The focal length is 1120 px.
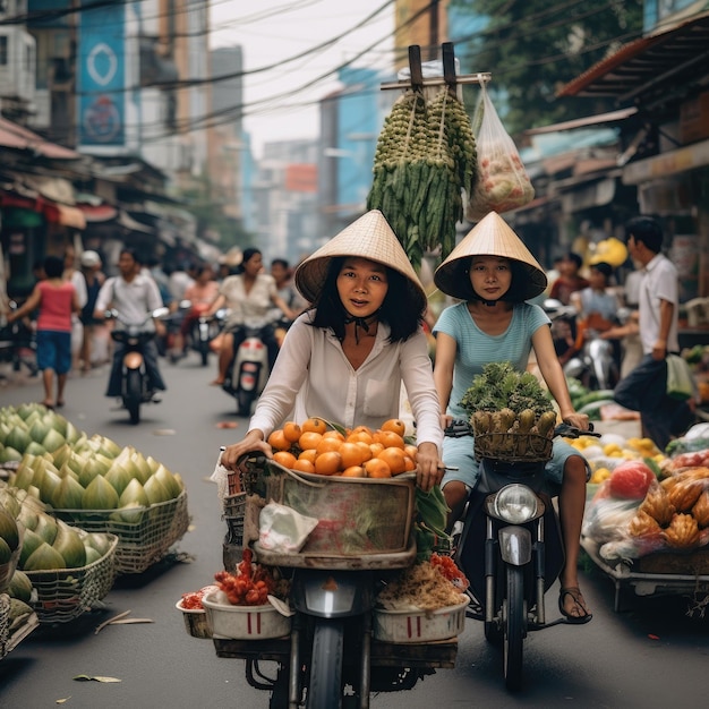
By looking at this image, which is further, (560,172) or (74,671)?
(560,172)

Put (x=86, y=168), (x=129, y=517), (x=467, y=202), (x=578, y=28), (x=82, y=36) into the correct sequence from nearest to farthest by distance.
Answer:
(x=129, y=517), (x=467, y=202), (x=578, y=28), (x=86, y=168), (x=82, y=36)

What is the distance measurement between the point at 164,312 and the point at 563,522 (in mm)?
8783

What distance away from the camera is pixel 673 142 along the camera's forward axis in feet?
44.2

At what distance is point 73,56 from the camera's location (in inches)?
1505

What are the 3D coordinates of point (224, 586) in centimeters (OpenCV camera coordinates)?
(-43, 77, 372)

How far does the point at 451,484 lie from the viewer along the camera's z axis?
4922mm

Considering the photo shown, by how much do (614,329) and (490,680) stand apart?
939 centimetres

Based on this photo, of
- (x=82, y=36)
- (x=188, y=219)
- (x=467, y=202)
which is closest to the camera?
(x=467, y=202)

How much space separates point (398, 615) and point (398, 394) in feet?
3.57

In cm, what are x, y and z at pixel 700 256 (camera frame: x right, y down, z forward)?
(419, -119, 1355)

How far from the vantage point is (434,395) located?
4.27m

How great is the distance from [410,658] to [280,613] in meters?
0.45

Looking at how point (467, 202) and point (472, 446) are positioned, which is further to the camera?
point (467, 202)

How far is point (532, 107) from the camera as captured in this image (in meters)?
26.2

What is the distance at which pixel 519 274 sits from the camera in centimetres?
540

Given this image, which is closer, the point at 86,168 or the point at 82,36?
the point at 86,168

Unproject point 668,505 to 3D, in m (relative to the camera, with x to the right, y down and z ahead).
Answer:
(1.59, 0.76, 5.65)

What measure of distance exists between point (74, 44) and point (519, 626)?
124 feet

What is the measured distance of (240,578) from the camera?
12.2ft

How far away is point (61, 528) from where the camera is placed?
5.55m

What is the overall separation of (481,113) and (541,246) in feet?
68.6

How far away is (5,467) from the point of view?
6.87 meters
